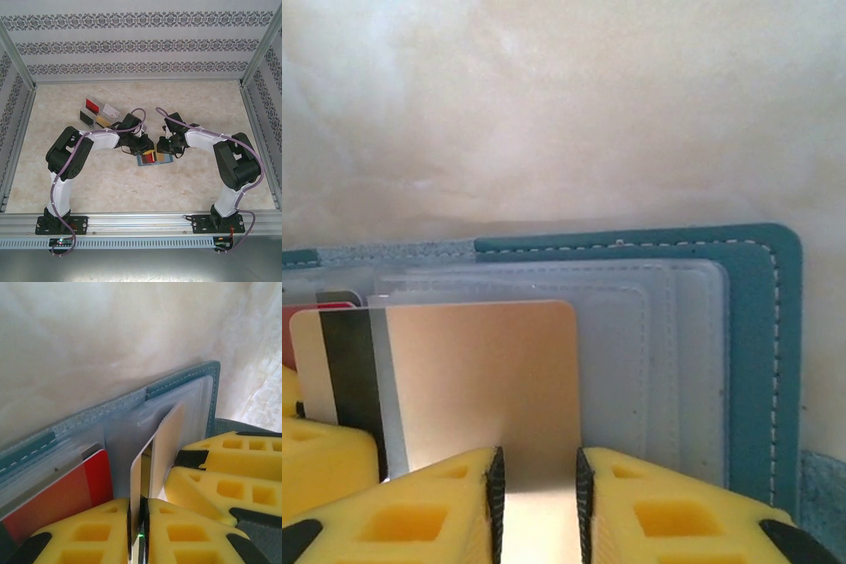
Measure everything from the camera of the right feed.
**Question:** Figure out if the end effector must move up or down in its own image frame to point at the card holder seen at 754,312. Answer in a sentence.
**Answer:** In the camera picture, the jaws need to travel toward the card holder seen at 754,312 by going up.

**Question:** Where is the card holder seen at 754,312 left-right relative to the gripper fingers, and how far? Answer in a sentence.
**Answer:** In the left-right direction, the card holder seen at 754,312 is displaced from the claw by 3.5 cm to the right.

